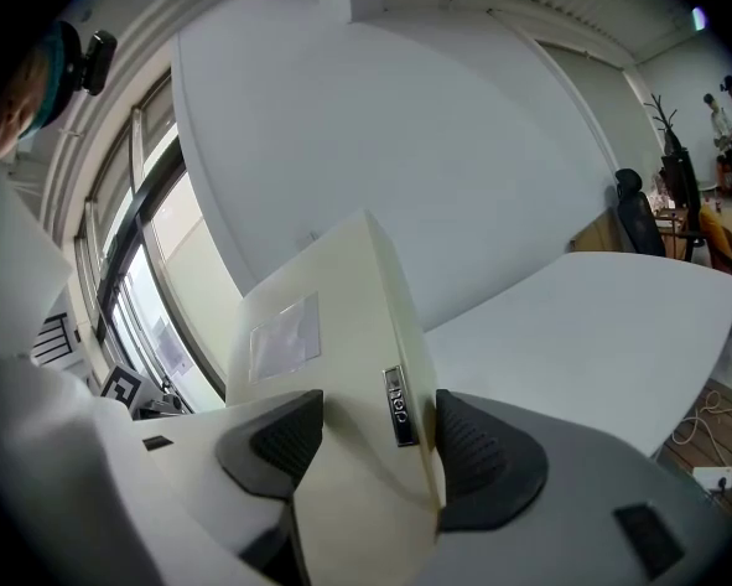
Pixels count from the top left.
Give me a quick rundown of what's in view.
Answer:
A gripper with dark pads is holding a cream box-like object with a small label on its edge, above a white surface. Behind it are a big white wall and dark-framed windows on the left. An office chair and some cluttered furniture are off to the right.
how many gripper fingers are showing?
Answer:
Two gripper fingers are showing.
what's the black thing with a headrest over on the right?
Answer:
an office chair
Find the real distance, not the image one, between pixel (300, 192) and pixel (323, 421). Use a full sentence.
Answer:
Between pixel (300, 192) and pixel (323, 421), the distance is 75.0 cm.
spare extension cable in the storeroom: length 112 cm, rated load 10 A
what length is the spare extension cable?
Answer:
112 cm
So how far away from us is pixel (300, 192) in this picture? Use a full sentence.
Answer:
Pixel (300, 192) appears at a camera distance of 64.8 cm.
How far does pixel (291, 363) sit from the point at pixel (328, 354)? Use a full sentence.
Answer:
The distance of the point at pixel (328, 354) from pixel (291, 363) is about 3.2 cm.
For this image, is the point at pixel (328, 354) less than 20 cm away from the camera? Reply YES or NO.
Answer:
YES
